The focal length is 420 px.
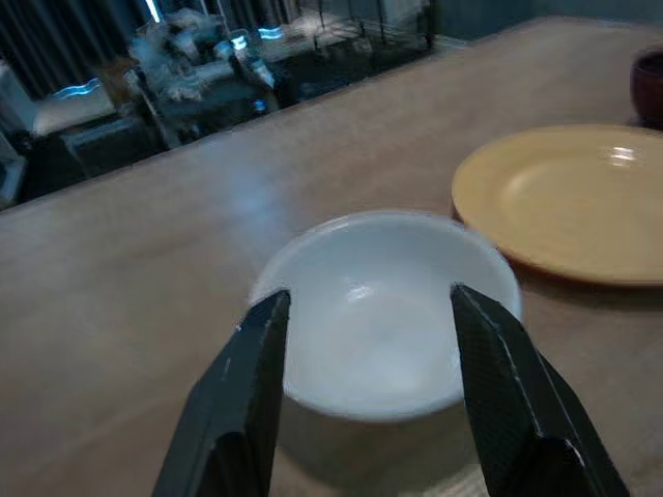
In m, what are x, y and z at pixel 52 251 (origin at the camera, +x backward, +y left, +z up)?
(-0.414, 0.275, -0.003)

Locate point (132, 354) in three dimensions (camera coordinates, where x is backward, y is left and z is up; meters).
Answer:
(-0.291, 0.138, -0.073)

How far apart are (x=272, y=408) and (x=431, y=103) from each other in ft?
1.740

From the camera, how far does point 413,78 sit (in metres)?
0.635

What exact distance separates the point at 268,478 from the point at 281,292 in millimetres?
42

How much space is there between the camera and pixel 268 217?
0.397m

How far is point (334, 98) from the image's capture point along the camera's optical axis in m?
0.625

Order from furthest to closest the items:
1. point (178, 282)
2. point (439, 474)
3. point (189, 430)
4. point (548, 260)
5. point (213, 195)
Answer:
point (213, 195)
point (178, 282)
point (548, 260)
point (439, 474)
point (189, 430)

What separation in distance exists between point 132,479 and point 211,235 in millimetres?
216

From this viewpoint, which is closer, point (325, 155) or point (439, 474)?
point (439, 474)

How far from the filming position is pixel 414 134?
0.484m

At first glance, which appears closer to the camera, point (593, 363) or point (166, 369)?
point (593, 363)

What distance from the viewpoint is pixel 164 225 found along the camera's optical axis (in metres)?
0.417

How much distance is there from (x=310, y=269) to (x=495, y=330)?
0.654ft

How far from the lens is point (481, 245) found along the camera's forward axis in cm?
24.7

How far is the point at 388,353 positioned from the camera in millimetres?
241

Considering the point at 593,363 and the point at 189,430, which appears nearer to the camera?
the point at 189,430

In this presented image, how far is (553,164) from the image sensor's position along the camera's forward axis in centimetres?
36.3

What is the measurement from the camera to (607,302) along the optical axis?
25.0 cm

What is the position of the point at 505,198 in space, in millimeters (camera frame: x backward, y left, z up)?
(-337, -136, 40)

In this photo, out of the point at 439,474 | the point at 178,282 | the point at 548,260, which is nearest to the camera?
the point at 439,474

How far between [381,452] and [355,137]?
1.251ft

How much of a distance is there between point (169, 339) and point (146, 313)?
40 millimetres
